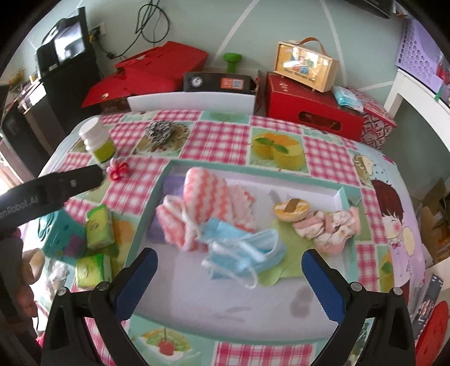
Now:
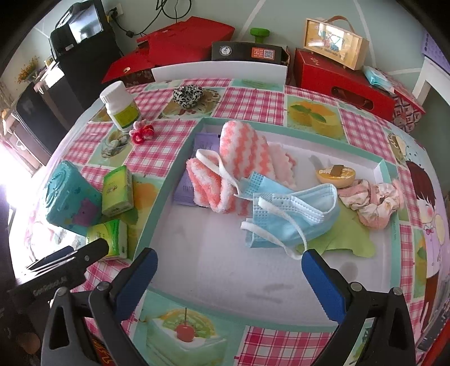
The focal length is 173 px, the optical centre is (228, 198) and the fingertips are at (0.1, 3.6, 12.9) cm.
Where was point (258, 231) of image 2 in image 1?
[216, 267]
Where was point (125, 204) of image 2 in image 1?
[107, 240]
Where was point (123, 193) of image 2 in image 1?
[105, 230]
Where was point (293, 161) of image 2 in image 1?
[252, 198]
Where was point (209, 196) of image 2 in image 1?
[176, 238]
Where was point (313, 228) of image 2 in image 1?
[260, 264]
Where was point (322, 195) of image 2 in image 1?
[265, 239]
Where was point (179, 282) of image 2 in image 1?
[157, 307]
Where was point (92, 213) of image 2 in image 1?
[79, 246]
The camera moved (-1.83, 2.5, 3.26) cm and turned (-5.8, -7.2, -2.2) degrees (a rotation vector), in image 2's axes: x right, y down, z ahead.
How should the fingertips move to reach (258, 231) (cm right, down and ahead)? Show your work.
Match in image 1: (216, 267)
Lens distortion: too large to triangulate
Depth by eye ≈ 13.1 cm
Right of the camera ≈ 2.4 cm
Down from the camera ≈ 2.6 cm
Offset = (right, down, depth) - fingertips = (2.4, 2.6, 13.1) - (0.1, 3.6, 12.9) = (2.3, -1.0, 0.2) cm
Between the fingers? maybe
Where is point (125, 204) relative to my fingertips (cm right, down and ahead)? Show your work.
Match in image 1: (107, 240)
Lens distortion: too large to triangulate
Depth by eye ≈ 19.3 cm
Right of the camera ≈ -13.1 cm
Down from the camera ≈ 0.7 cm
Offset = (right, down, depth) - fingertips = (-13.1, 0.7, 19.3) - (0.1, 3.6, 12.9) = (-13.2, -2.9, 6.4) cm
Between the fingers? no
